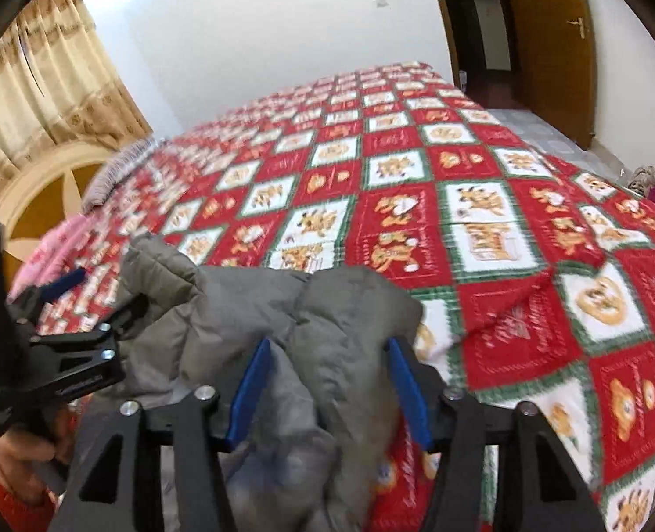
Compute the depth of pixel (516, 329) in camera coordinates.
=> Maybe 163 millimeters.
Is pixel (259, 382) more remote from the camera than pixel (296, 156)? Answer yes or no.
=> No.
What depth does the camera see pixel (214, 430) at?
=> 61 millimeters from the camera.
